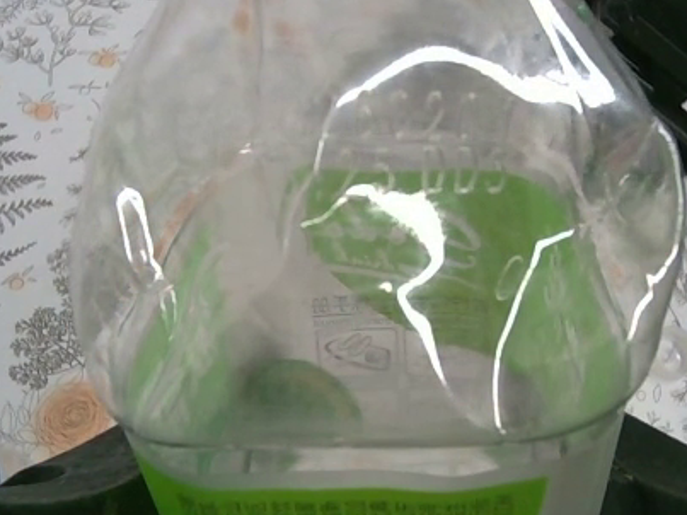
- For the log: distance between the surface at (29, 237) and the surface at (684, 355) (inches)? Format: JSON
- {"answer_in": 16}
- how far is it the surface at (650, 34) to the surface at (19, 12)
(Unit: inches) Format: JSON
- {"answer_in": 17}
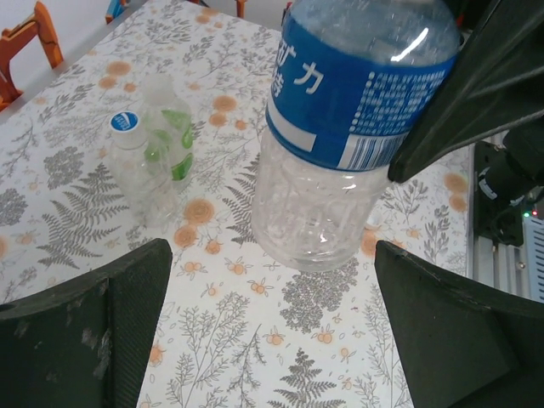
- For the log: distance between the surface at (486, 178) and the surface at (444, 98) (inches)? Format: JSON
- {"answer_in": 20}
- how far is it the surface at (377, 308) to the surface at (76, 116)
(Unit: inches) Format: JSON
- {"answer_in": 21}
